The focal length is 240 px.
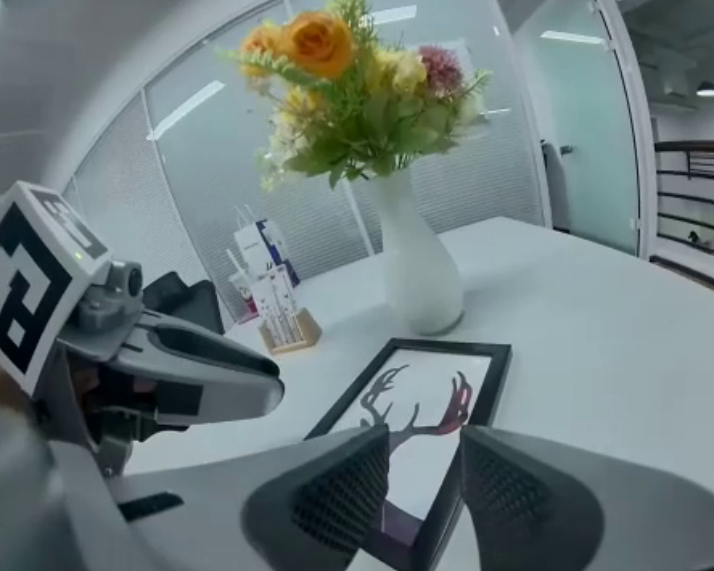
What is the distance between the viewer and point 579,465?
41 mm

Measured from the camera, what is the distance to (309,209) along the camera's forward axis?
1462 millimetres

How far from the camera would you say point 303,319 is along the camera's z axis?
426 millimetres

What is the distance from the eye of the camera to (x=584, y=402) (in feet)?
0.386

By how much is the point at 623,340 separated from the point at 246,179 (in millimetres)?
1745

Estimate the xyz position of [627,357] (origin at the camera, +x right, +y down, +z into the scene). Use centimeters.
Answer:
(23.2, 5.9, 12.2)

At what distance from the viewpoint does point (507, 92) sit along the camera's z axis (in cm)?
106.4

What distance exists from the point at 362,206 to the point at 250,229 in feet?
2.277

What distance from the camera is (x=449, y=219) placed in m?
1.388

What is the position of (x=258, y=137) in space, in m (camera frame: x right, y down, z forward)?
(-0.609, -0.861, 1.354)

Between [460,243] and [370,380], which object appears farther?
[460,243]

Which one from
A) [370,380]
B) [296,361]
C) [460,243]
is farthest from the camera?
[460,243]

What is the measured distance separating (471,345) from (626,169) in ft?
7.742

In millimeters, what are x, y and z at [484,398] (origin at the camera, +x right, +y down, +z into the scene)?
(100, 91, 164)

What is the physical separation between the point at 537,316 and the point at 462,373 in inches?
5.09

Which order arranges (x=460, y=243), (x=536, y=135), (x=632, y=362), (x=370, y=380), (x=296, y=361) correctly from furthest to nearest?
1. (x=536, y=135)
2. (x=460, y=243)
3. (x=296, y=361)
4. (x=370, y=380)
5. (x=632, y=362)

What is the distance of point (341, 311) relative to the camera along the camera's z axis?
20.57 inches

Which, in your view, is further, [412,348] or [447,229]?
[447,229]

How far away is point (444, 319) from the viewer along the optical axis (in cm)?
27.8

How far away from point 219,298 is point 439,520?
1953mm

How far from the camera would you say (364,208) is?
1.401 meters

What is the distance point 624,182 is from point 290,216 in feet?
8.367

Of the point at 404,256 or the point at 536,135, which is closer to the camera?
the point at 404,256
